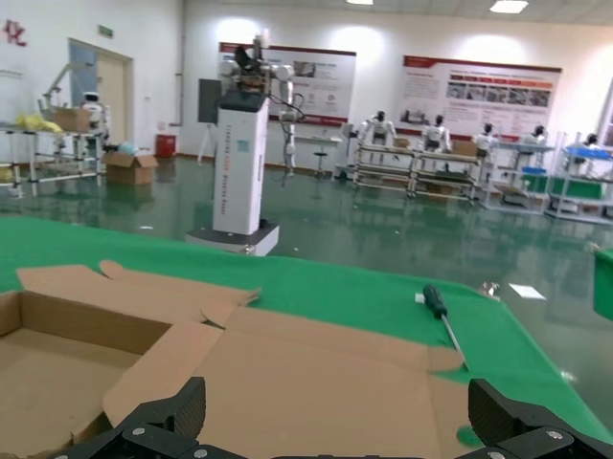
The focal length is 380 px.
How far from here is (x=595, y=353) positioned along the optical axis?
219.9cm

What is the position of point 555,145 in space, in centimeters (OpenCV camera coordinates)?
(412.0, -144.0, 620.9)

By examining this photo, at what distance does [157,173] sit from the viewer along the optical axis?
595.6 centimetres

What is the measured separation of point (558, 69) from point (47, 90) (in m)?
7.695

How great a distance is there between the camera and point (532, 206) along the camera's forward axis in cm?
606.6

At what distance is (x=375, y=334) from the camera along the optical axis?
0.449 metres

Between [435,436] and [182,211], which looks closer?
[435,436]

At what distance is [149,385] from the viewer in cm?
32.2

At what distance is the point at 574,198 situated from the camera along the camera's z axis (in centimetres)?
564.4

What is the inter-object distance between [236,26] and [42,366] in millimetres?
7345

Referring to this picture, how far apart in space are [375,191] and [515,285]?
3.343 m

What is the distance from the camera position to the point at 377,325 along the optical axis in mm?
596

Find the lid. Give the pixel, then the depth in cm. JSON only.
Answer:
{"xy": [326, 374], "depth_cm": 37.9}

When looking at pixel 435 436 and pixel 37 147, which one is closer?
pixel 435 436

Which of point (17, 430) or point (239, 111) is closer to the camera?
point (17, 430)

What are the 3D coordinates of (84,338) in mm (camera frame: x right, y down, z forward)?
(-284, 135, 471)

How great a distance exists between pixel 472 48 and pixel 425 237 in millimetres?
4061

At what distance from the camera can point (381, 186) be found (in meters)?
6.247
